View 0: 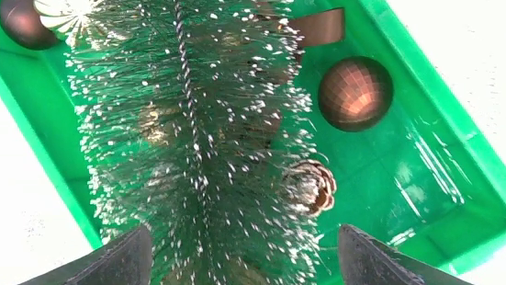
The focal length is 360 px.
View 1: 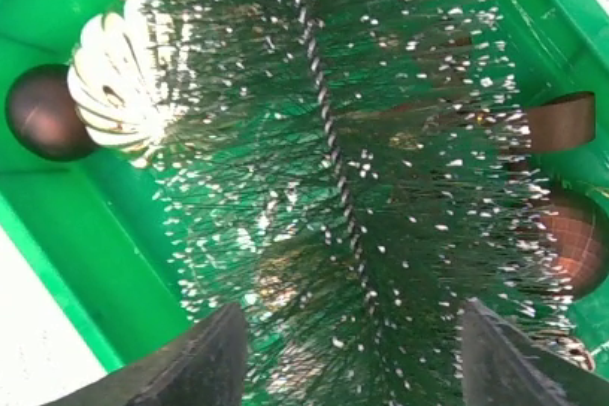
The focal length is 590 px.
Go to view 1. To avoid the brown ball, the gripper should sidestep right.
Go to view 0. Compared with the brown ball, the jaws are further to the left in the image.
